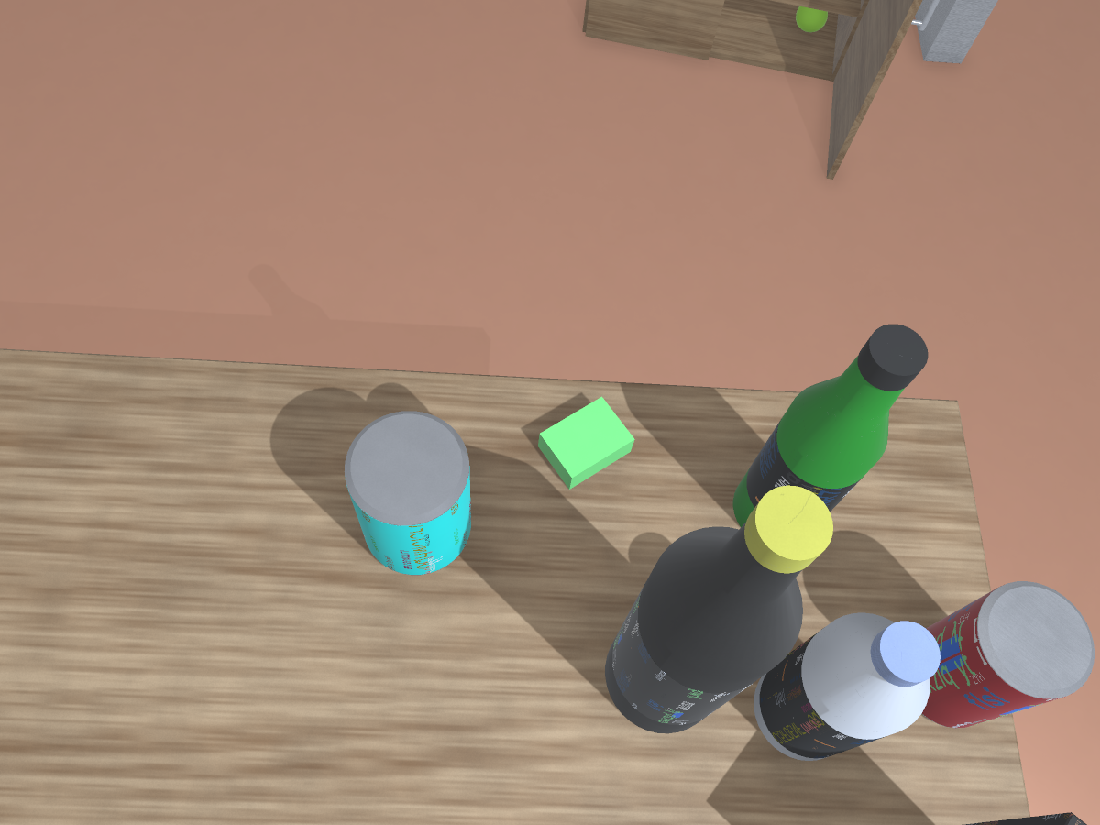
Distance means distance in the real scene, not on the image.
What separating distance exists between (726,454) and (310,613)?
12.37 inches

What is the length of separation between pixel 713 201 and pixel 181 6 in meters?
1.254

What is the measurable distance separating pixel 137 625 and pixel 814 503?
46.4 cm

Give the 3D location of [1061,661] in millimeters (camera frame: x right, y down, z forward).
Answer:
(282, 137, 534)

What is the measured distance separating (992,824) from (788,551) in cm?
28.4

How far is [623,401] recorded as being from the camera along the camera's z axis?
724mm

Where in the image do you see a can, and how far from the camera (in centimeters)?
(411, 490), 56.6 centimeters

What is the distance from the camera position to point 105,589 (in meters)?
0.639

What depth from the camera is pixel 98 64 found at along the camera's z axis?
81.08 inches

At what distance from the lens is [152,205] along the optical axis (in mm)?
1911

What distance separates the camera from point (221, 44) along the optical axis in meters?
2.106

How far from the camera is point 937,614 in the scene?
66.7 cm

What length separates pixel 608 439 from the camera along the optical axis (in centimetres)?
68.5

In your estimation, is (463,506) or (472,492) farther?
(472,492)

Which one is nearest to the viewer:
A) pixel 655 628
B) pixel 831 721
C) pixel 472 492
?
pixel 655 628

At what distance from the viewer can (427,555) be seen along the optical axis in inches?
24.35

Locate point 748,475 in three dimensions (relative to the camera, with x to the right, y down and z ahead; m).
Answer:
(0.135, 0.043, 0.656)

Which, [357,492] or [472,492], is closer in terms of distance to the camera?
[357,492]
